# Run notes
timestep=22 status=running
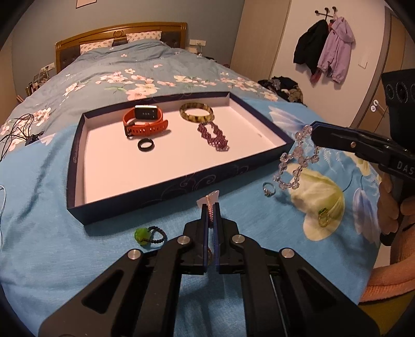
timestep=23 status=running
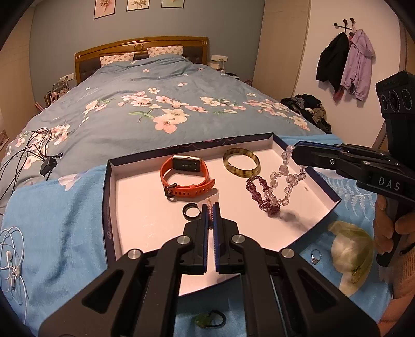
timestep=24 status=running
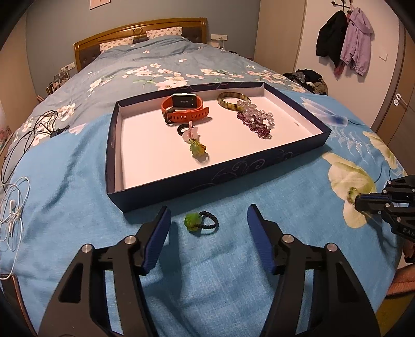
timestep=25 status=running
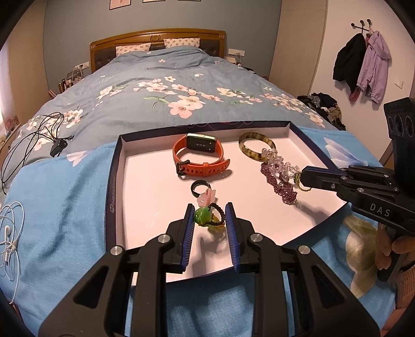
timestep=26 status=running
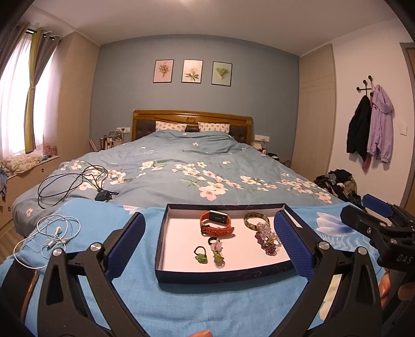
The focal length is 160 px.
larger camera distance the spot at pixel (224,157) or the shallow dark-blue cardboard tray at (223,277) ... the spot at pixel (224,157)
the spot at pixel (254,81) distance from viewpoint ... 2171 millimeters
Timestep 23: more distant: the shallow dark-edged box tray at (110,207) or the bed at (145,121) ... the bed
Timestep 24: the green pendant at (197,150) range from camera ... 170 millimeters
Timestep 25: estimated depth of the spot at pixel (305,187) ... 194 millimeters
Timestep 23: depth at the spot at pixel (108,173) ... 179 millimeters
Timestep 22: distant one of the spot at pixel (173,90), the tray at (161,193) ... the spot at pixel (173,90)
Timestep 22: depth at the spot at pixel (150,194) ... 133 millimeters
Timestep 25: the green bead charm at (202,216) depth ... 115 millimeters
